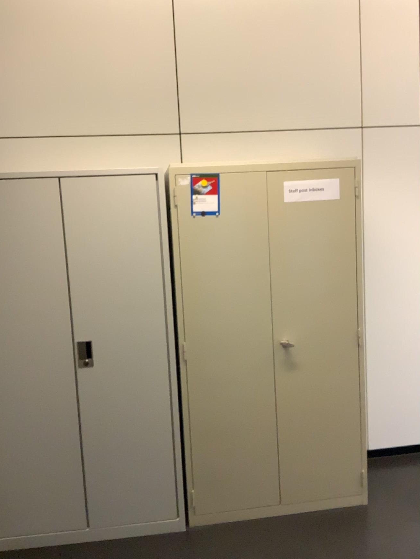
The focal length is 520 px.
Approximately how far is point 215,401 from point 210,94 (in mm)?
1763

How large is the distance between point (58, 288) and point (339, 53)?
216 centimetres

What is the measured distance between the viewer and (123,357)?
261 cm

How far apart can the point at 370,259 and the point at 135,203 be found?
1515mm

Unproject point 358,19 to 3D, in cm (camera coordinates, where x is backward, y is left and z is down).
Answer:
(-314, -90, -158)

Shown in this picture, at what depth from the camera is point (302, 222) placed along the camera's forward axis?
2684 millimetres

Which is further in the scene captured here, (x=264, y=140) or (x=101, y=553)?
(x=264, y=140)

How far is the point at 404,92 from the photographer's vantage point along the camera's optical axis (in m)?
3.19

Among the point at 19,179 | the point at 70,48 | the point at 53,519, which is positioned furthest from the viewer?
the point at 70,48

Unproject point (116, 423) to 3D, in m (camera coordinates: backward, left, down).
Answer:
(-2.64, 0.47, 0.73)

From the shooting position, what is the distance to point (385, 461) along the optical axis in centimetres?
340

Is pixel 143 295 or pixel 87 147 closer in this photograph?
pixel 143 295

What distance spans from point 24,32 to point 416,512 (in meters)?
3.39

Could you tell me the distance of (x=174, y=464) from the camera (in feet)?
8.88

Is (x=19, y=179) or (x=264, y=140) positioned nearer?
(x=19, y=179)

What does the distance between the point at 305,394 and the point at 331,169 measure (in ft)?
3.92

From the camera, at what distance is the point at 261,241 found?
2665 millimetres

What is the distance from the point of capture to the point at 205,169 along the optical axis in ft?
8.56

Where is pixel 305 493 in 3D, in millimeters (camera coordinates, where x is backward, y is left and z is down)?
(-2845, -521, 1173)

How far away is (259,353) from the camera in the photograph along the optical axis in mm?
2727

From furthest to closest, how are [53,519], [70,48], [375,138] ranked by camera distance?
[375,138] > [70,48] > [53,519]

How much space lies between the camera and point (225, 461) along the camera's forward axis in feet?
9.07

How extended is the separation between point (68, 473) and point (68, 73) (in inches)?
85.7
